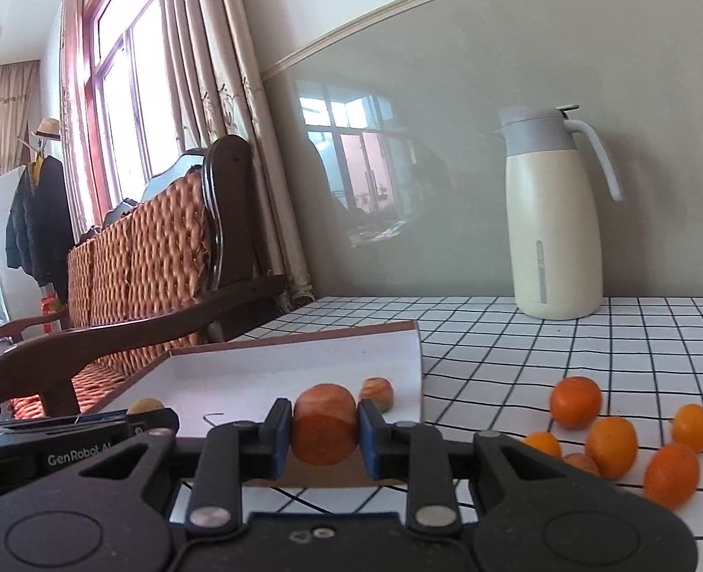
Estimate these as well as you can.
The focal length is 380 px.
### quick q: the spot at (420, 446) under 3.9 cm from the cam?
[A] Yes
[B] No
[B] No

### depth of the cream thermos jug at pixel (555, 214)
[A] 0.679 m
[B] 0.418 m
[B] 0.418 m

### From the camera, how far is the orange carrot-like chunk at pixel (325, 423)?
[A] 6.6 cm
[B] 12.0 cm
[B] 12.0 cm

